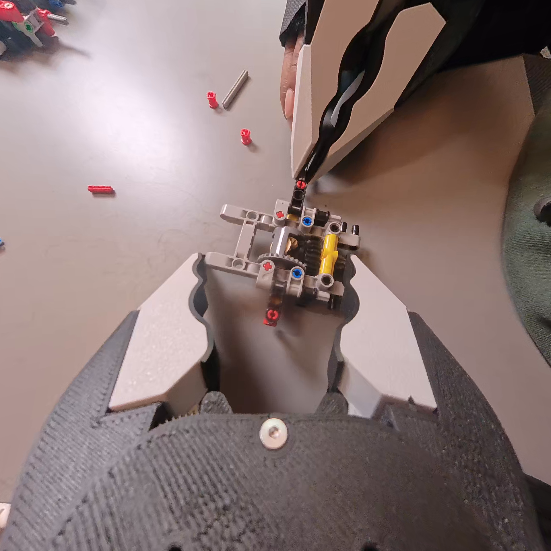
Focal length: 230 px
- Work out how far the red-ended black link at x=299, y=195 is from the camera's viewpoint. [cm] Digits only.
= 14.0
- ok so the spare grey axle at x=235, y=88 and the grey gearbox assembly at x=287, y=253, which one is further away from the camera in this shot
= spare grey axle
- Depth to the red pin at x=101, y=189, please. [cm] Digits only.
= 16.0
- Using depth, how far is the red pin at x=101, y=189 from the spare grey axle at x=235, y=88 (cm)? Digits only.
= 12.8
